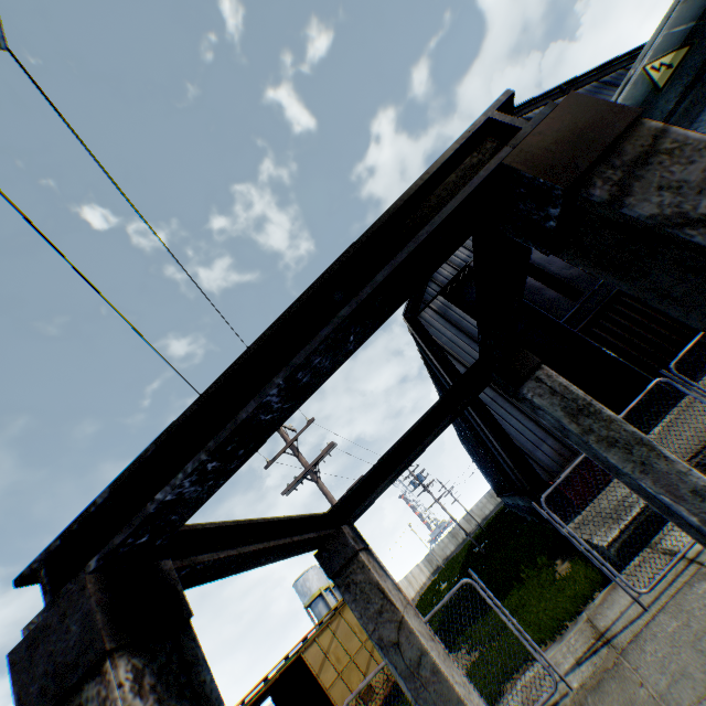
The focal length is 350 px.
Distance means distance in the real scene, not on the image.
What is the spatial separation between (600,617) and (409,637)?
7.11 meters

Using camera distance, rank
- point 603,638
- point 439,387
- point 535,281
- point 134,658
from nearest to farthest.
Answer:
1. point 134,658
2. point 603,638
3. point 535,281
4. point 439,387

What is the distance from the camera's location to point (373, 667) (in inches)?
578

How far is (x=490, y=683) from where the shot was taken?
8891 millimetres

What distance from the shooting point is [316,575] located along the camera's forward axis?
48.9 meters

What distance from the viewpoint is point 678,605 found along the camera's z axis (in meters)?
5.42

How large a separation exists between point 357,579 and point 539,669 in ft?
25.1

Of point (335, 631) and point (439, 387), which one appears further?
point (439, 387)

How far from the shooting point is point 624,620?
625 cm

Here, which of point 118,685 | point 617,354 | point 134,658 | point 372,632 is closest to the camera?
point 118,685

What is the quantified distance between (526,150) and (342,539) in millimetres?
2886

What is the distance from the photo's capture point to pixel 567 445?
47.2 feet

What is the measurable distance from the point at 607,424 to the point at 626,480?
1.35ft

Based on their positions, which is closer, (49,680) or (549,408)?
(49,680)

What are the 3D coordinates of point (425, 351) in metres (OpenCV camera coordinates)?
(3.89, -0.09, 19.02)

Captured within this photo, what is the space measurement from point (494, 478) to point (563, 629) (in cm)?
2434

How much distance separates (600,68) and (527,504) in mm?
25847

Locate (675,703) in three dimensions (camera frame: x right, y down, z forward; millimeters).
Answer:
(3781, 4104, 4137)

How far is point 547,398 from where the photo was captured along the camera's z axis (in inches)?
110

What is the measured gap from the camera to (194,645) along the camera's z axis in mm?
1175

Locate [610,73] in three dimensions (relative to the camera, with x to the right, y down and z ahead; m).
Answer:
(14.68, -15.94, 20.12)

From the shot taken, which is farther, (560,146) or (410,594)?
(410,594)

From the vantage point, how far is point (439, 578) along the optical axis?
162 ft
